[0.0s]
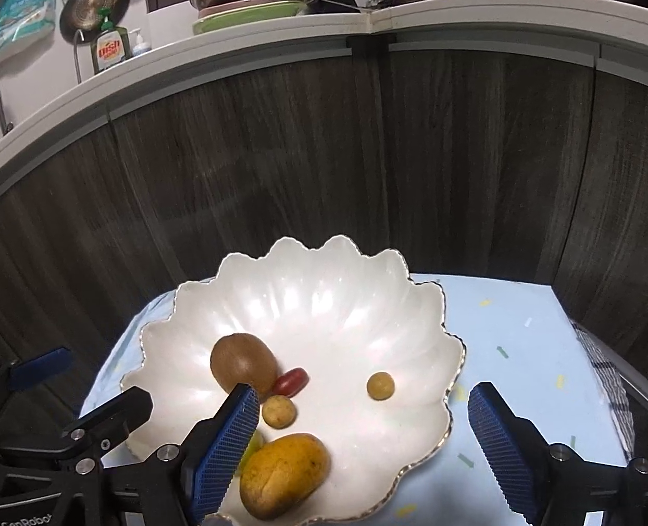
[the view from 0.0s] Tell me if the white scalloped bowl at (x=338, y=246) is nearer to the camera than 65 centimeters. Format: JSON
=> {"result": true}
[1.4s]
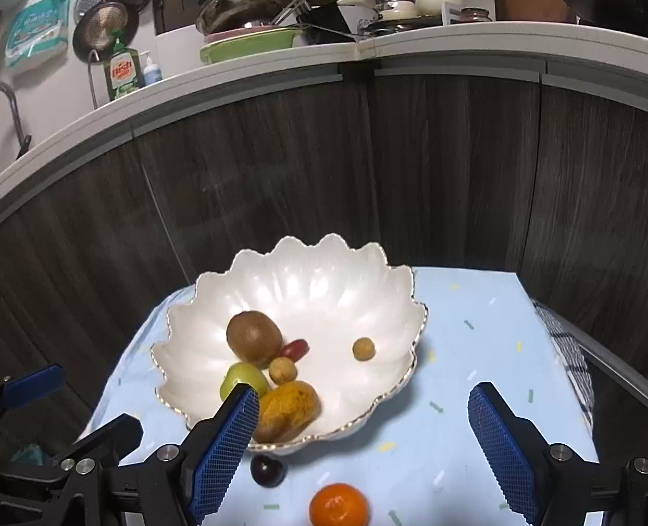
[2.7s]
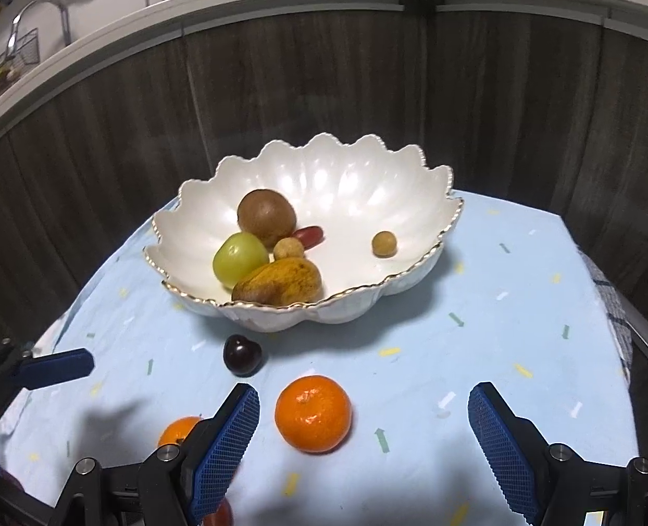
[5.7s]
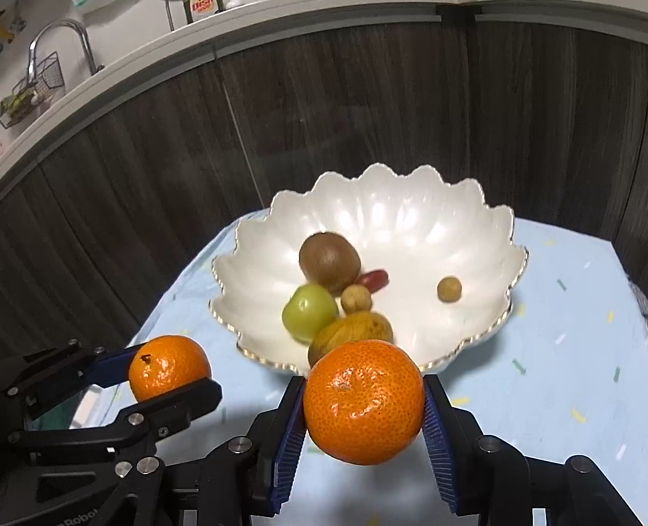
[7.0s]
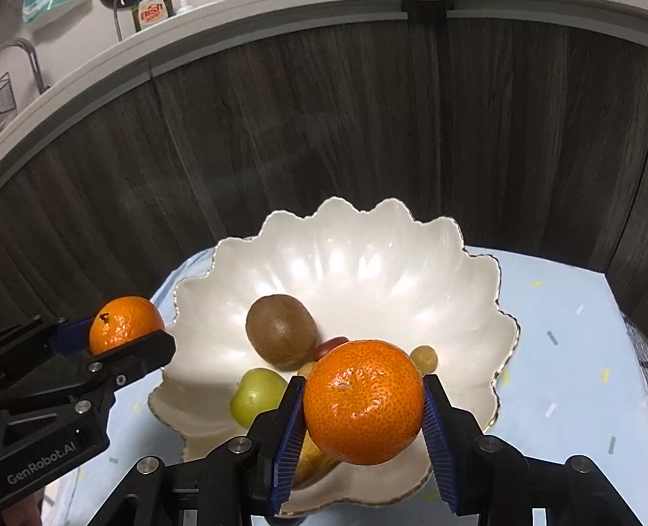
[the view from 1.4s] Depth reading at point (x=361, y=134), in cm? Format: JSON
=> {"result_cm": 62.9}
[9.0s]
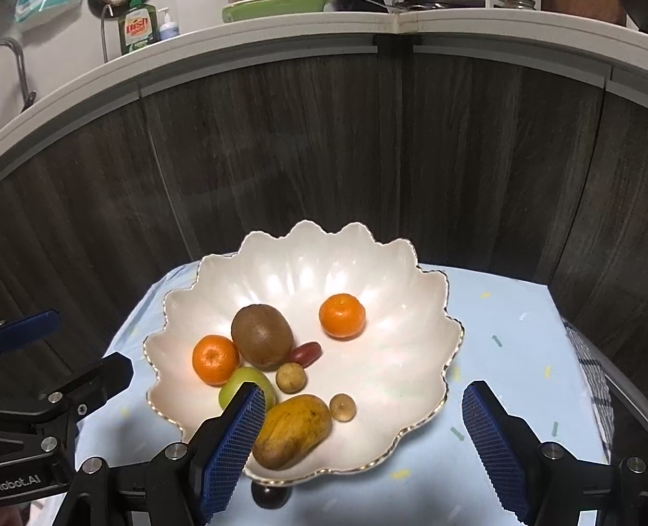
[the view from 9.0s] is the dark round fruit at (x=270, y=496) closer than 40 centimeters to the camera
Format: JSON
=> {"result": true}
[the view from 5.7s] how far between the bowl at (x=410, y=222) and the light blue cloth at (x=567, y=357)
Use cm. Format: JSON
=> {"result_cm": 22.3}
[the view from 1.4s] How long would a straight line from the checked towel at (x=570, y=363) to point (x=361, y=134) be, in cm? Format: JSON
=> {"result_cm": 55.9}
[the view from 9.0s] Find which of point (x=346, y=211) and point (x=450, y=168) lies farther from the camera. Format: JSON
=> {"result": "point (x=346, y=211)"}
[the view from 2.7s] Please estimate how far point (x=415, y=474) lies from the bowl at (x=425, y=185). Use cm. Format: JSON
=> {"result_cm": 25.2}
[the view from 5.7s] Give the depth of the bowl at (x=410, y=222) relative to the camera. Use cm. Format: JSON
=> {"result_cm": 35.8}
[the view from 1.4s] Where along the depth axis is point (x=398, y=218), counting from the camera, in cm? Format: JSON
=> {"result_cm": 66.2}
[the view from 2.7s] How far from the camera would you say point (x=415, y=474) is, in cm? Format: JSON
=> {"result_cm": 14.5}
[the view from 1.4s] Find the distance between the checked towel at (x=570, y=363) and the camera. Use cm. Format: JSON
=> {"result_cm": 25.2}
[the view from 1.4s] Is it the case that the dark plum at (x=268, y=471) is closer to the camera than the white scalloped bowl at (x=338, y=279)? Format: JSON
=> {"result": true}
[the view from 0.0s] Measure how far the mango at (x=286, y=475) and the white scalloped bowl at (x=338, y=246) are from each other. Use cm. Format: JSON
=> {"result_cm": 22.4}
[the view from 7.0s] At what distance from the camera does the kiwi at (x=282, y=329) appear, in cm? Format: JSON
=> {"result_cm": 24.1}
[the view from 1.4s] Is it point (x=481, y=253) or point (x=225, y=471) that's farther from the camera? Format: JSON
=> {"result": "point (x=481, y=253)"}
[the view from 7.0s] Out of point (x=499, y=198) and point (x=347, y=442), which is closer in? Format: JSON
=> {"result": "point (x=347, y=442)"}
